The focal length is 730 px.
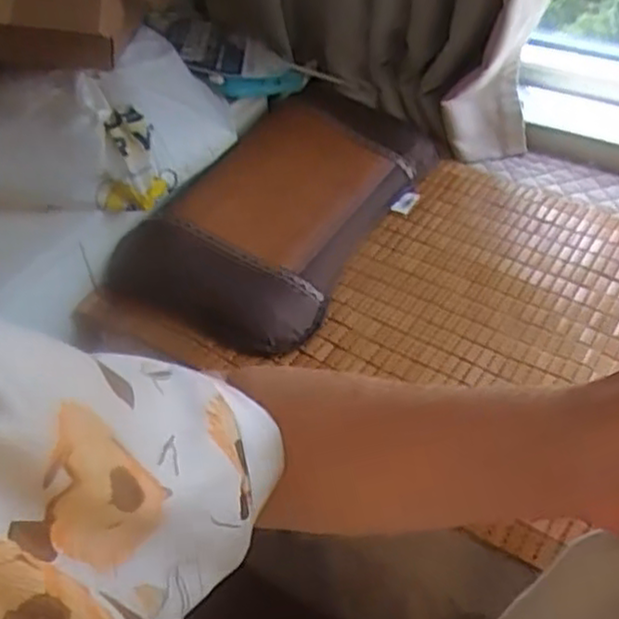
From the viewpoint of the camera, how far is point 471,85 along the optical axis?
3.655 ft

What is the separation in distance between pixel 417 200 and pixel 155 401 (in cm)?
82.7

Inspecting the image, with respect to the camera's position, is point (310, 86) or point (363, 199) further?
point (310, 86)

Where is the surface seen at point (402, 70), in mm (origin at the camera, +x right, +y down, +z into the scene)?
(158, -408, 1254)

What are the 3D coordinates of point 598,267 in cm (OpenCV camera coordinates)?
(39.2, -5.7, 100.1)

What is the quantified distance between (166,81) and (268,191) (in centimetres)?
21.0

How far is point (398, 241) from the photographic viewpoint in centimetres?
104.8

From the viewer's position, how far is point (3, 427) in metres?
0.213

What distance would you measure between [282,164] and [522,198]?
359mm

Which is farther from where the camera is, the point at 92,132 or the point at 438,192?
the point at 438,192

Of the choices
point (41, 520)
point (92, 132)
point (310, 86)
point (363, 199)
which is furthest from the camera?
point (310, 86)

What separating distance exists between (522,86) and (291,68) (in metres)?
0.374

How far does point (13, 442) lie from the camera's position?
21.4 cm

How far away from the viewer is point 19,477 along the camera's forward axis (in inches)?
8.68

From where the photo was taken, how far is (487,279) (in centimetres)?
98.2

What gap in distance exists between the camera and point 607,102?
46.52 inches

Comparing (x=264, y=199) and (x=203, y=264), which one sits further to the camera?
(x=264, y=199)

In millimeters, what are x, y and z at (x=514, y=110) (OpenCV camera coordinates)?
(328, -318, 1179)

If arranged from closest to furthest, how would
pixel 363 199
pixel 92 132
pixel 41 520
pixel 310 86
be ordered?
pixel 41 520 → pixel 92 132 → pixel 363 199 → pixel 310 86

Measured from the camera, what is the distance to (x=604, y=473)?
0.878 feet

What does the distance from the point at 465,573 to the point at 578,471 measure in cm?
57.0

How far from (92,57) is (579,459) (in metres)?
0.851

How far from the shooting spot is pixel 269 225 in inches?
41.33
